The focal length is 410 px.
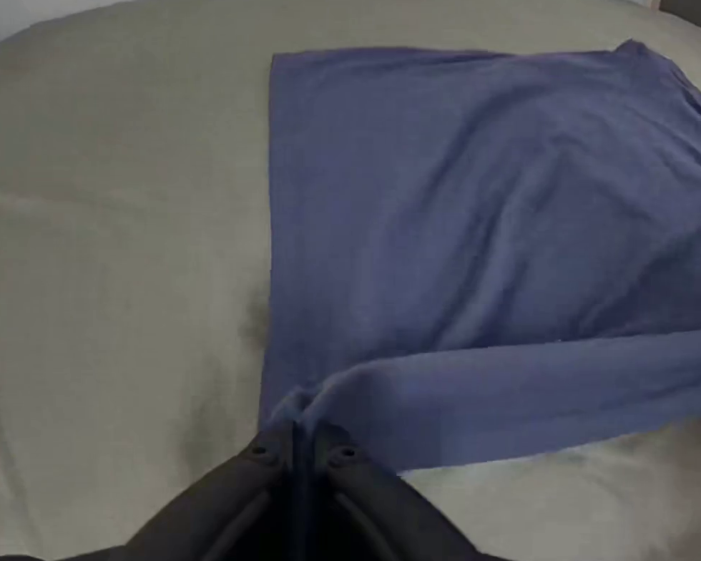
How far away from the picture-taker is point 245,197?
269 millimetres

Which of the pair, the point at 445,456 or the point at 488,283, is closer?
the point at 445,456

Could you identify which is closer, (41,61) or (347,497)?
(347,497)

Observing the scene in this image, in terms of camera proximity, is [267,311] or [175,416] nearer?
[175,416]

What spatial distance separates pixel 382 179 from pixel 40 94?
501 millimetres

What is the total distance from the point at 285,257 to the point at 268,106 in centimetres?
18.2

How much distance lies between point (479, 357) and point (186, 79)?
1.365 feet

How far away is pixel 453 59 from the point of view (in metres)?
0.394

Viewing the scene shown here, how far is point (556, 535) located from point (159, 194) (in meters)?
0.322

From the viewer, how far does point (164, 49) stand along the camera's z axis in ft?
1.510

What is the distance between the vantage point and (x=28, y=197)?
0.273m

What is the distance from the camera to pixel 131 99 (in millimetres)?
367

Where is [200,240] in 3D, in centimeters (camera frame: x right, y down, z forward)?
(-9.5, -2.5, 24.5)

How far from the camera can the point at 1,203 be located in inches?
10.57

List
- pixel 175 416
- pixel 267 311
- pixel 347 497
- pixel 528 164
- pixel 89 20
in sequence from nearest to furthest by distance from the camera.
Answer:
pixel 347 497 < pixel 175 416 < pixel 267 311 < pixel 528 164 < pixel 89 20

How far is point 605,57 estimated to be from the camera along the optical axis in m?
0.414

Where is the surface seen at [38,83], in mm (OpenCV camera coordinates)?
(-461, -294, 435)

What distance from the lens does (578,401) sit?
0.511ft

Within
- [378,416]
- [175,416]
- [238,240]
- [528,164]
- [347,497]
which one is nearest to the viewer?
[347,497]

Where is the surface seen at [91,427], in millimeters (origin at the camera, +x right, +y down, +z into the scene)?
(-129, 77, 170)

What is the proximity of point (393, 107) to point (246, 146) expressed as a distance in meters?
0.133

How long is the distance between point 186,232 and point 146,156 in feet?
0.356

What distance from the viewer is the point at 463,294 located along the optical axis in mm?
223
